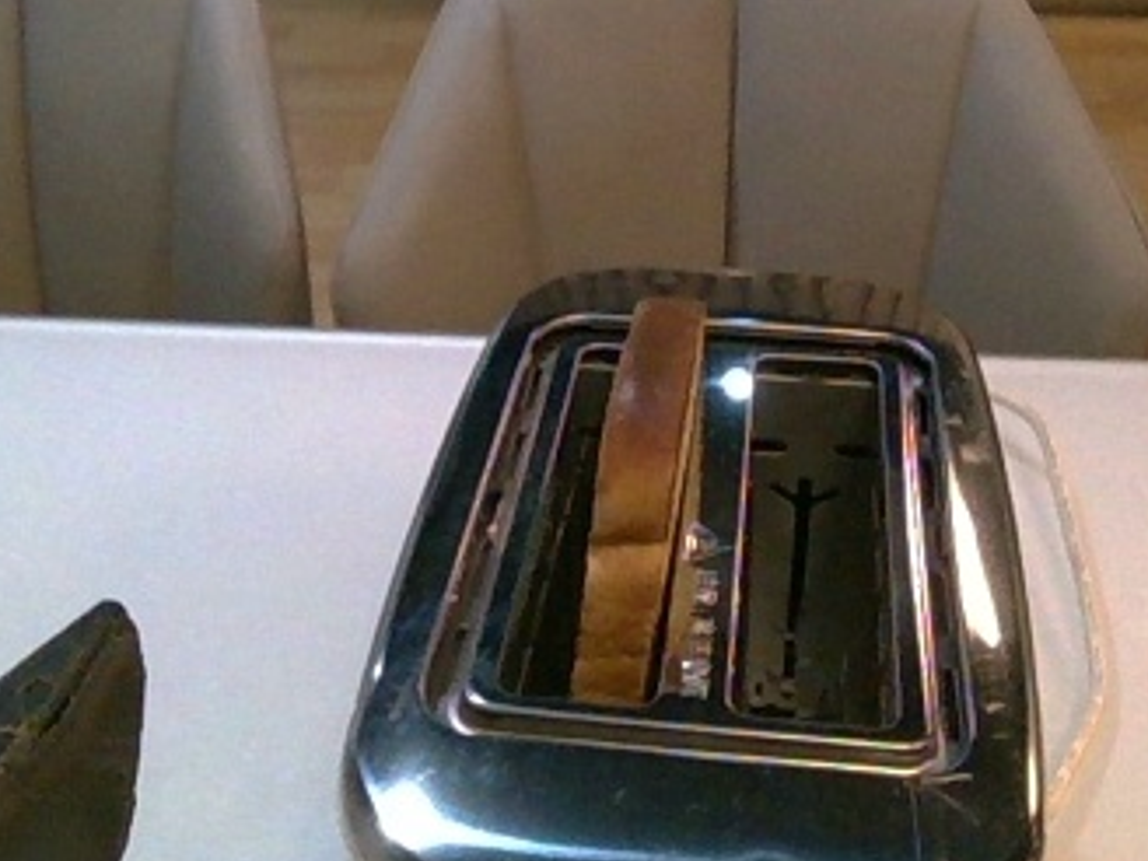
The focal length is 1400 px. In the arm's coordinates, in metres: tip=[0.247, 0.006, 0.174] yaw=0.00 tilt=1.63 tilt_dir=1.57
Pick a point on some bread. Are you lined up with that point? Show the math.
Bread: pixel (642, 488)
Going straight down, the gripper lands: below the picture
Gap right in the picture ≈ 0.000 m
Gap up in the picture ≈ 0.207 m
Picture right, in the arm's axes = (cos(yaw), sin(yaw)) = (cos(0.00), sin(0.00)) = (1.000, 0.000)
Picture up, in the arm's axes = (-sin(yaw), cos(yaw)) = (0.000, 1.000)
Move = gap right × picture right + gap up × picture up = 0.000 × (1.000, 0.000) + 0.207 × (0.000, 1.000) = (0.000, 0.207) m
Goal = tip + move = (0.247, 0.006) + (0.000, 0.207) = (0.247, 0.213) m
Distance to move = √(0.000² + 0.207²) = 0.207 m
Lined up (within 0.02 m)? 0.207 ≥ 0.02, so no
